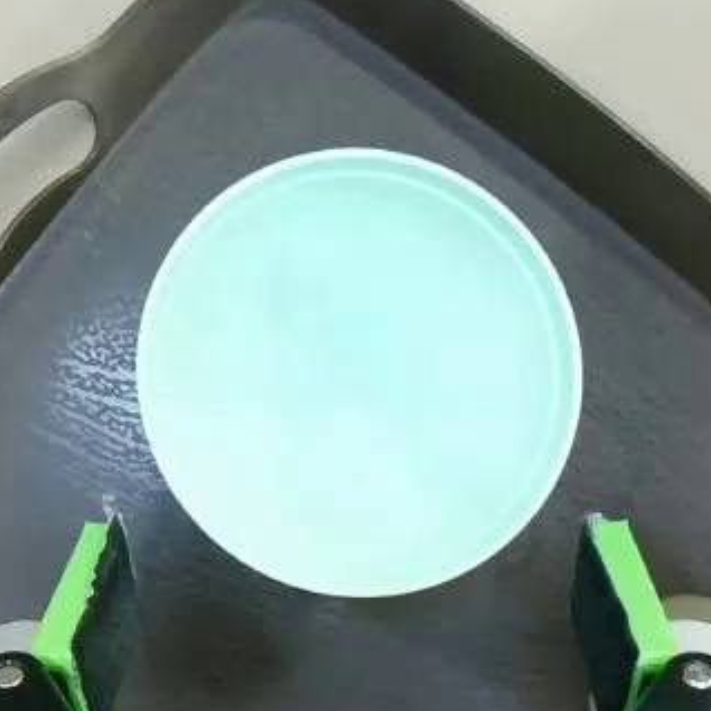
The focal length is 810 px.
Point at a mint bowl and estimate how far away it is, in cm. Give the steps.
Pixel: (357, 371)
Endpoints: (358, 148), (358, 596)
Span in the image = 596 - 148 = 448 px
Physical span: about 11.1 cm
Distance from the camera = focal length * physical span / span in the image = 810 * 11.1 / 448 = 20.1 cm
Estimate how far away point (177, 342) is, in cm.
19.1
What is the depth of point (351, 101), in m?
0.266
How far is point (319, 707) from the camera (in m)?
0.232
